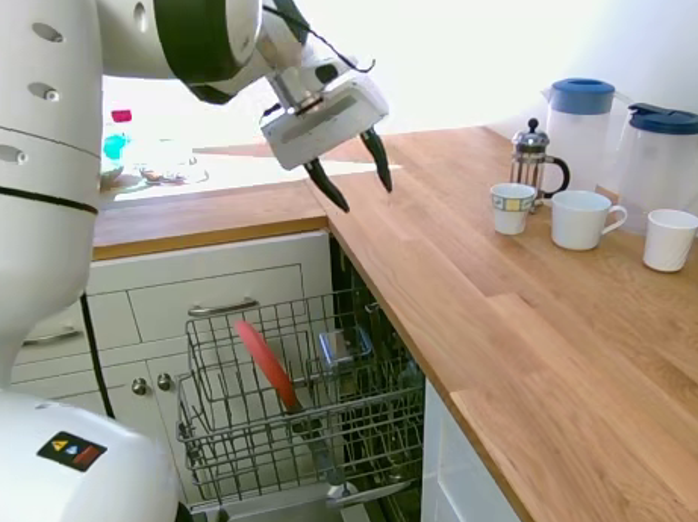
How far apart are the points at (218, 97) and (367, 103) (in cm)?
20.2
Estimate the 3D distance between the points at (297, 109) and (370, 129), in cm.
11.0
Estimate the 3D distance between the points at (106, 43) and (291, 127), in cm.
54.0
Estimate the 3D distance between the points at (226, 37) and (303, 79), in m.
0.48
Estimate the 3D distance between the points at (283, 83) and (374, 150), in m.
0.16
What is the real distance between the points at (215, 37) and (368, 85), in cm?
49.4
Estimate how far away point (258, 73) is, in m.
0.75
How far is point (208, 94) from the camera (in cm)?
74.4
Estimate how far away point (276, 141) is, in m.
0.91
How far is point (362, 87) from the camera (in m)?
0.81
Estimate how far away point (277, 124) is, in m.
0.89
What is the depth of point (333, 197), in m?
0.94
